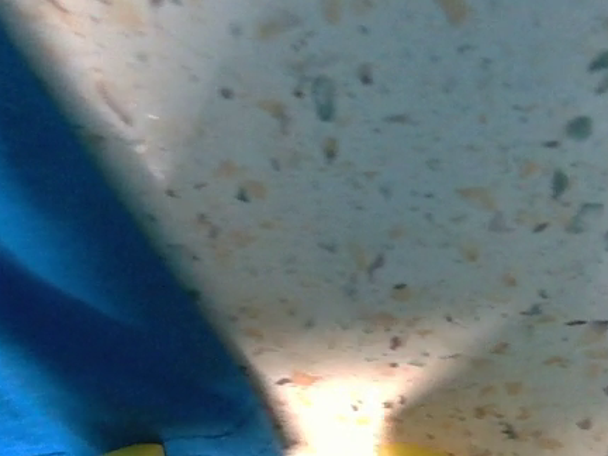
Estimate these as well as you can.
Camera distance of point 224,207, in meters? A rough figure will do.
The camera is 0.07 m from point 224,207.
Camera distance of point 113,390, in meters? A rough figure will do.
The camera is 0.09 m from point 113,390.
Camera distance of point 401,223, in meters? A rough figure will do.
The camera is 0.07 m from point 401,223.
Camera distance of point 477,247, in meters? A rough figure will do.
The camera is 0.07 m from point 477,247.
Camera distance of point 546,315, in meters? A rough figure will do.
The camera is 0.07 m from point 546,315.
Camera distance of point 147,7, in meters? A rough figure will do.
The camera is 0.06 m from point 147,7.
